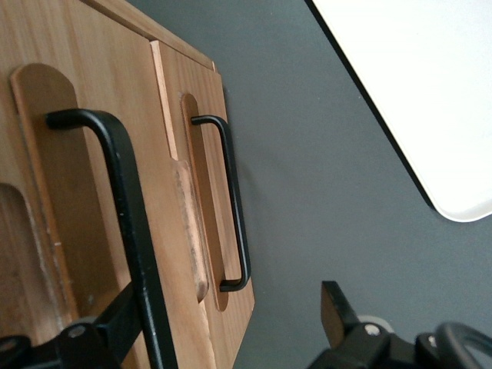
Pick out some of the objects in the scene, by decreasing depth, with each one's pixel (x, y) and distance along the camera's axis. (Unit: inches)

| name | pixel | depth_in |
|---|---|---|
| white board | [425, 65] | 13.0 |
| wooden cabinet | [62, 260] | 4.9 |

